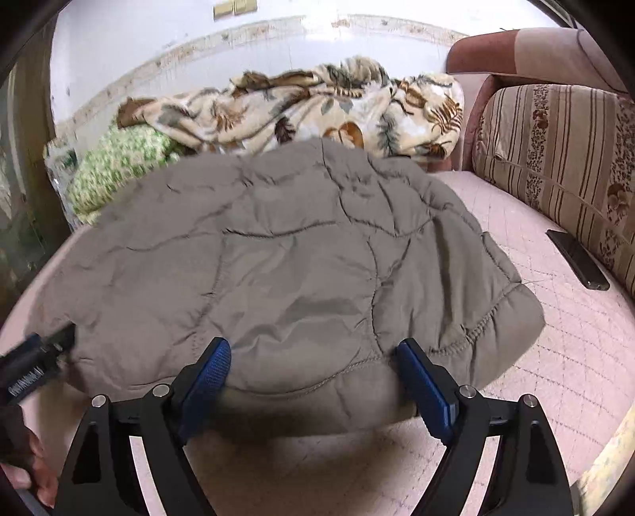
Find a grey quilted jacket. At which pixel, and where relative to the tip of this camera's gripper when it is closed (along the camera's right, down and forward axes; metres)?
(286, 258), offset (-0.017, -0.045, 0.010)

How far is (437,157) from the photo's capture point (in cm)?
52.0

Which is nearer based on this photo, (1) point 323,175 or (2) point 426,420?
(2) point 426,420

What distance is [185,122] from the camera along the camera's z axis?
484 mm

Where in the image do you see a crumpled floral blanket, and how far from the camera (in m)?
[318,107], 0.534 m

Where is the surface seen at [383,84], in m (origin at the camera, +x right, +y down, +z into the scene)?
(0.224, -0.607, 0.583)

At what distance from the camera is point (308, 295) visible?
4.92 inches

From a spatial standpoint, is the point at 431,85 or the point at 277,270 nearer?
the point at 277,270

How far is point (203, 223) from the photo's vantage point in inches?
6.47

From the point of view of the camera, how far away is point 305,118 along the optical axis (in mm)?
534

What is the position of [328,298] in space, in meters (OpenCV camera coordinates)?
(0.008, 0.013, 0.125)

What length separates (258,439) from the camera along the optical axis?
0.13m

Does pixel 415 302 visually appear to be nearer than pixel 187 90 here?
Yes

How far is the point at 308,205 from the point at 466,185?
0.52 metres

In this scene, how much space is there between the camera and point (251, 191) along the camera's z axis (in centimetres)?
19.9

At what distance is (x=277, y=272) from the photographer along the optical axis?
133 mm

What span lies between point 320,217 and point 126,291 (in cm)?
14.4

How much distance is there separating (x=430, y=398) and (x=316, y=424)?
2.24 inches

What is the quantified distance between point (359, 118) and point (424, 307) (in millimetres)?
569
